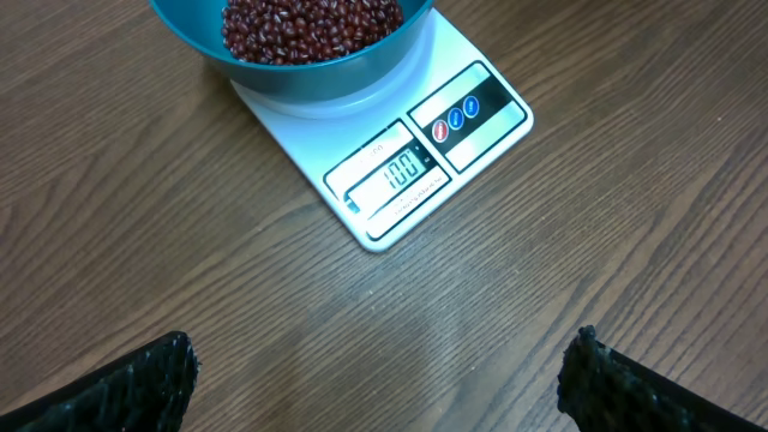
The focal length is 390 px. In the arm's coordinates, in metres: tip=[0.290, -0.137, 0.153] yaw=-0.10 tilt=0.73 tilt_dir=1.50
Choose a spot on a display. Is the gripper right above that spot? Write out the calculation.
Display: at (403, 168)
Going straight down, the gripper lands at: (388, 338)
Error right in the picture ≈ 0.009 m
Error up in the picture ≈ 0.109 m
Picture right, in the arm's axes = (cos(yaw), sin(yaw)) = (cos(-0.10), sin(-0.10)) = (0.995, -0.100)
Picture up, in the arm's axes = (-sin(yaw), cos(yaw)) = (0.100, 0.995)
Move = error right × picture right + error up × picture up = 0.009 × (0.995, -0.100) + 0.109 × (0.100, 0.995) = (0.020, 0.108) m
New position = tip + move = (0.290, -0.137) + (0.020, 0.108) = (0.310, -0.029) m
Length of the move = √(0.020² + 0.108²) = 0.110 m
Lined up (within 0.02 m)? 0.110 ≥ 0.02, so no
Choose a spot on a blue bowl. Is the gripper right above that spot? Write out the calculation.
Blue bowl: at (321, 82)
Going straight down, the gripper lands at: (388, 338)
Error right in the picture ≈ -0.036 m
Error up in the picture ≈ 0.128 m
Picture right, in the arm's axes = (cos(yaw), sin(yaw)) = (cos(-0.10), sin(-0.10)) = (0.995, -0.100)
Picture up, in the arm's axes = (-sin(yaw), cos(yaw)) = (0.100, 0.995)
Move = error right × picture right + error up × picture up = -0.036 × (0.995, -0.100) + 0.128 × (0.100, 0.995) = (-0.023, 0.131) m
New position = tip + move = (0.290, -0.137) + (-0.023, 0.131) = (0.267, -0.006) m
Length of the move = √((-0.023)² + 0.131²) = 0.133 m
Lined up (within 0.02 m)? 0.133 ≥ 0.02, so no
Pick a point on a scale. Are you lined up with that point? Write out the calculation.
Scale: at (388, 145)
Going straight down, the gripper lands at: (388, 338)
Error right in the picture ≈ -0.001 m
Error up in the picture ≈ 0.124 m
Picture right, in the arm's axes = (cos(yaw), sin(yaw)) = (cos(-0.10), sin(-0.10)) = (0.995, -0.100)
Picture up, in the arm's axes = (-sin(yaw), cos(yaw)) = (0.100, 0.995)
Move = error right × picture right + error up × picture up = -0.001 × (0.995, -0.100) + 0.124 × (0.100, 0.995) = (0.011, 0.123) m
New position = tip + move = (0.290, -0.137) + (0.011, 0.123) = (0.301, -0.014) m
Length of the move = √(0.011² + 0.123²) = 0.123 m
Lined up (within 0.02 m)? 0.123 ≥ 0.02, so no
